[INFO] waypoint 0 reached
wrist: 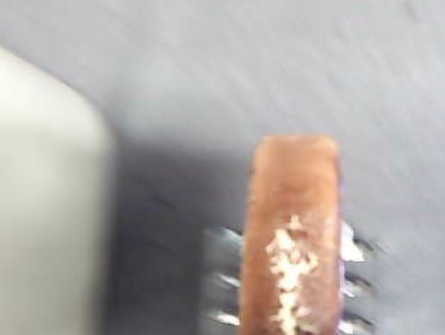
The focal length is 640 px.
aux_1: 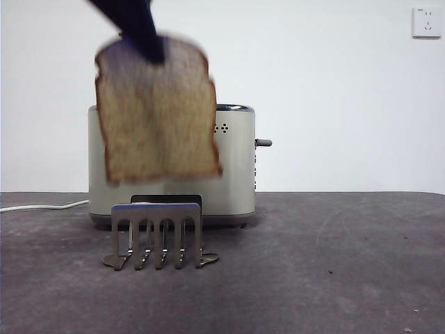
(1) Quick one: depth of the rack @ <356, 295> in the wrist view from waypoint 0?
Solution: 12.3 in
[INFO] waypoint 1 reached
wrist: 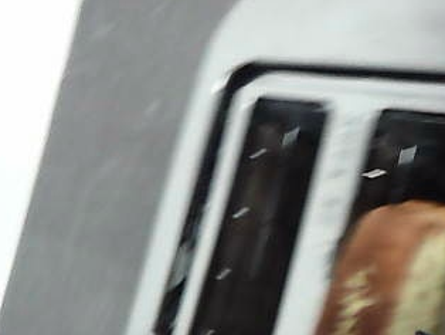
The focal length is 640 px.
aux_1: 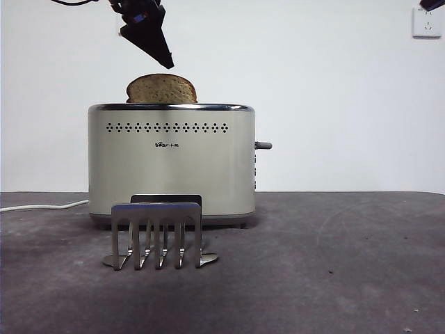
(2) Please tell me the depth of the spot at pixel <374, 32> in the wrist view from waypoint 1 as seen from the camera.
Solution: 9.0 in
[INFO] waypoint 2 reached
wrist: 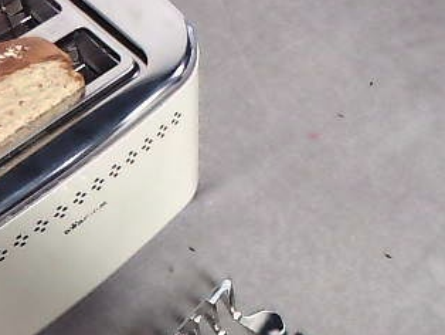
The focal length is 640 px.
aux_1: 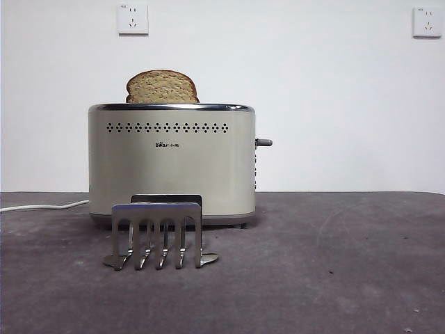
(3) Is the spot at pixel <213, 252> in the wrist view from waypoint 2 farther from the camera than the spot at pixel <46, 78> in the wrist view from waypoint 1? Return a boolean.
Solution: false
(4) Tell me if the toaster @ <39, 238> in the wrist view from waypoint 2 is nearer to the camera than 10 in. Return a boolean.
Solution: false
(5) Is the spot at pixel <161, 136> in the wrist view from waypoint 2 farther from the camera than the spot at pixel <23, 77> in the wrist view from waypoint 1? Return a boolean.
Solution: false
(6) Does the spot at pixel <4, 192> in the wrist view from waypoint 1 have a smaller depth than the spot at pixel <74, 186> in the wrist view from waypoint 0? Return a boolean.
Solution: false
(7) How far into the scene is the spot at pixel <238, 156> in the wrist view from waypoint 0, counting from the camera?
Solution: 13.7 in
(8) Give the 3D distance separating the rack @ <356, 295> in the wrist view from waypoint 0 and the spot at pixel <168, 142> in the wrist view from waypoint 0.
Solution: 5.2 in
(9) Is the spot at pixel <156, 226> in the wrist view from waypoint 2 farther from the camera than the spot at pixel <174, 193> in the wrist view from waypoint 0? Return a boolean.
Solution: true
